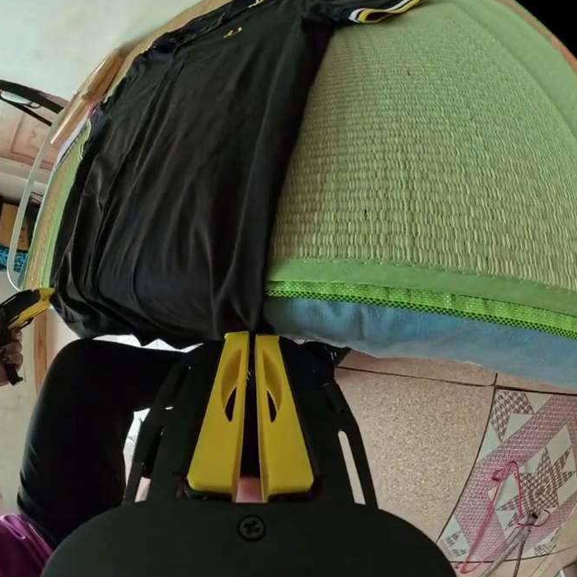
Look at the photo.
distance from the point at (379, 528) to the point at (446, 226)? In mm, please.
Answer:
143 millimetres
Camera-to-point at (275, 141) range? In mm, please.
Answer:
163 millimetres
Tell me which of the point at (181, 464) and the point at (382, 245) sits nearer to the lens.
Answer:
the point at (181, 464)
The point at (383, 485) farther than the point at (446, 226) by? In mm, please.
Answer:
398 millimetres
